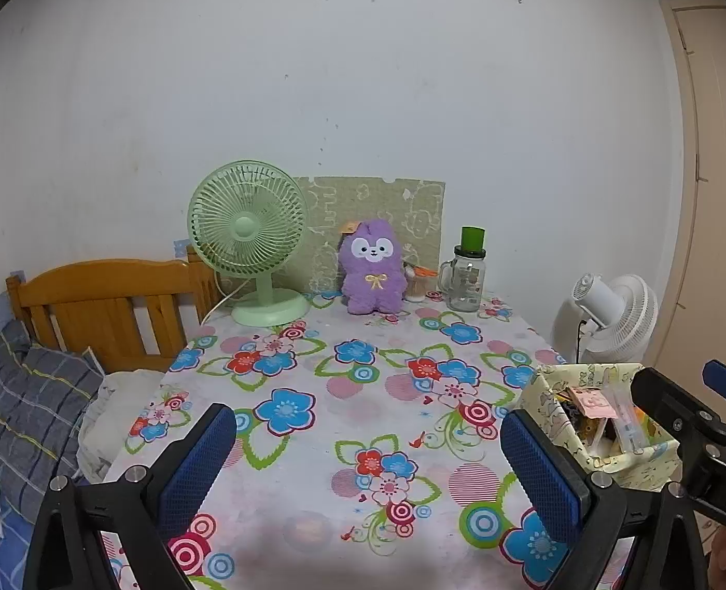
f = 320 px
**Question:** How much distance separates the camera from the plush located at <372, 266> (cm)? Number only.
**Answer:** 66.8

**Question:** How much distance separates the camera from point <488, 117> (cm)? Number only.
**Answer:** 67.3

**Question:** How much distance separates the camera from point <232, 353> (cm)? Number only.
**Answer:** 52.0

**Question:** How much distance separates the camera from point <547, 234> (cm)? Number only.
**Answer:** 79.7

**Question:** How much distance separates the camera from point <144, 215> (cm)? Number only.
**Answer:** 67.1

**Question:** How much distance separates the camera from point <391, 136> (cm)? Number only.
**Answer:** 68.1

